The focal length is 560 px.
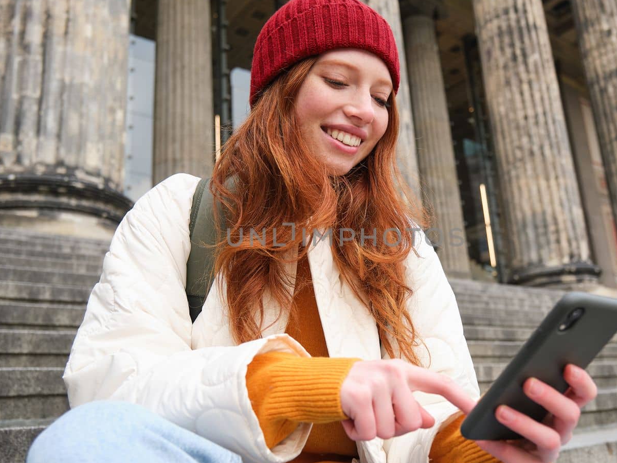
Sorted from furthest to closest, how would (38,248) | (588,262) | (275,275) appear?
1. (588,262)
2. (38,248)
3. (275,275)

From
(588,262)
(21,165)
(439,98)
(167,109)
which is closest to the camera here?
(21,165)

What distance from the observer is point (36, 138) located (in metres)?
5.17

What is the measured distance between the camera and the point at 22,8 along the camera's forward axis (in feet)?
17.6

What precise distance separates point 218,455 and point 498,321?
4.96 meters

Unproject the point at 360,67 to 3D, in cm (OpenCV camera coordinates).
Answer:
(13, -42, 144)

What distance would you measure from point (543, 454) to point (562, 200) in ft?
29.9

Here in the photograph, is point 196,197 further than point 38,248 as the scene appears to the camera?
No

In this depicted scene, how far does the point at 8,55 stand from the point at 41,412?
4.13m

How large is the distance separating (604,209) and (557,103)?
11.4 meters

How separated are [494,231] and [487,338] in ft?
39.6

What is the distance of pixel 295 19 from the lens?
1.49 m

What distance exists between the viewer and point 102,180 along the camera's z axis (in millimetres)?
5368

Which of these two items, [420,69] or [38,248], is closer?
[38,248]

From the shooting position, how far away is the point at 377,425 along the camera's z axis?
76 centimetres

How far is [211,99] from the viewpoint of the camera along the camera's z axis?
11.2 metres

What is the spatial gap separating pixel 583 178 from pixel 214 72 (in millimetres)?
13022

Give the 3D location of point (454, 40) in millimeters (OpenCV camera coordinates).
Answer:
(4898, -6386, 18596)

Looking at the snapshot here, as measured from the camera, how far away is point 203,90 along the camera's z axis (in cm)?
1081

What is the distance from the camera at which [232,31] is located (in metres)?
16.7

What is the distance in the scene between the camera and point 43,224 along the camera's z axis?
4960 millimetres

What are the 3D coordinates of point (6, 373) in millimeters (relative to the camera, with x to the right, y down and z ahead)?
(-1142, 539, 2214)
